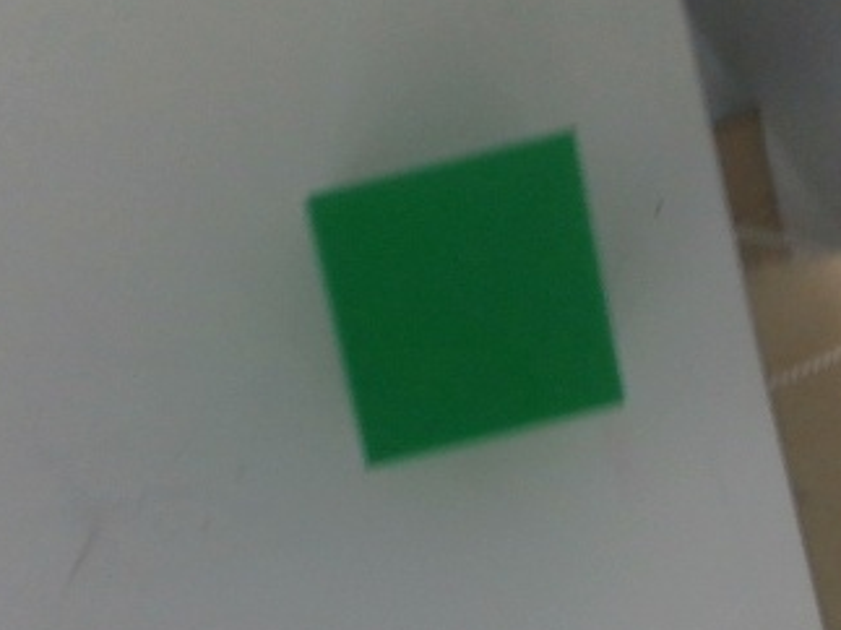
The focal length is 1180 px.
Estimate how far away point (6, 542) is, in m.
0.265
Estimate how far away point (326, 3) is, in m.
0.250
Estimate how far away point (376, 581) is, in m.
0.270
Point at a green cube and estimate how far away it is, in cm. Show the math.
Location: (456, 240)
Edge pixels: (438, 165), (502, 431)
Span in the image = sqrt((502 - 438)^2 + (431 - 165)^2) = 274 px
Real span ≈ 4.8 cm
Depth = focal length * real span / span in the image = 1180 * 4.8 / 274 = 20.7 cm
